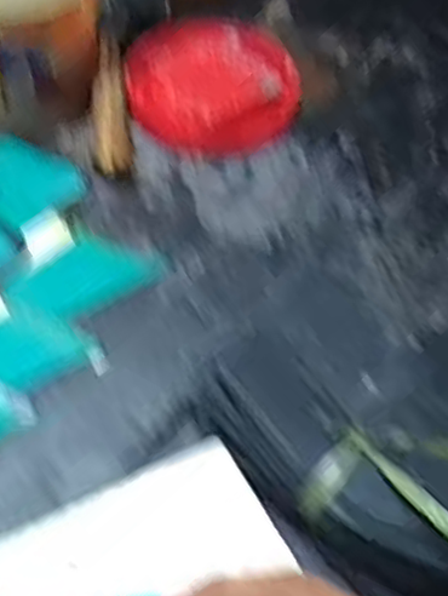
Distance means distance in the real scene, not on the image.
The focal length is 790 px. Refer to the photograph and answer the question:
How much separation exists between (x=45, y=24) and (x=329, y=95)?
22.4 centimetres

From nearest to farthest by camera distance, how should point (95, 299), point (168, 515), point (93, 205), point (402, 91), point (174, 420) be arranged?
point (168, 515)
point (174, 420)
point (95, 299)
point (93, 205)
point (402, 91)

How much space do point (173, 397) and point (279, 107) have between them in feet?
0.797

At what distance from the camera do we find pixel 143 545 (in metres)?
0.358

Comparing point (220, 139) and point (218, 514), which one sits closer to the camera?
point (218, 514)

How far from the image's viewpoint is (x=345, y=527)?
355 millimetres

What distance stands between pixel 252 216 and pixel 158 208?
0.198 feet

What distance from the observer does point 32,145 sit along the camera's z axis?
525mm

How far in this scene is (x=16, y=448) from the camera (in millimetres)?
396

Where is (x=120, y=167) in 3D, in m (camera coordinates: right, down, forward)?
(-0.066, -0.084, 0.502)

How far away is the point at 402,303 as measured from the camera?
474 mm

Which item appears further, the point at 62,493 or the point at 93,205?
the point at 93,205

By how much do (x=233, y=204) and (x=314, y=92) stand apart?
13.5 cm

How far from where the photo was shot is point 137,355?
17.15 inches

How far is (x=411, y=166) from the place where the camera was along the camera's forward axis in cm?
54.6

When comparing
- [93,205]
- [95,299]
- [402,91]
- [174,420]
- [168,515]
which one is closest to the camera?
[168,515]

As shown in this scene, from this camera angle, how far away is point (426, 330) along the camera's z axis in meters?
0.462

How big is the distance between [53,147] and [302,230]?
17.8 centimetres

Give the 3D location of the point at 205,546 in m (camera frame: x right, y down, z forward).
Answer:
(-0.009, 0.109, 0.355)

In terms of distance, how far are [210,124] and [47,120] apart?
0.109 meters

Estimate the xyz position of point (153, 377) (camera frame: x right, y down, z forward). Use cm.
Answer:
(-3.8, 4.2, 42.8)

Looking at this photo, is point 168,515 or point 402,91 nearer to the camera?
point 168,515

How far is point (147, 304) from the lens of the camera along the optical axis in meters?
0.456
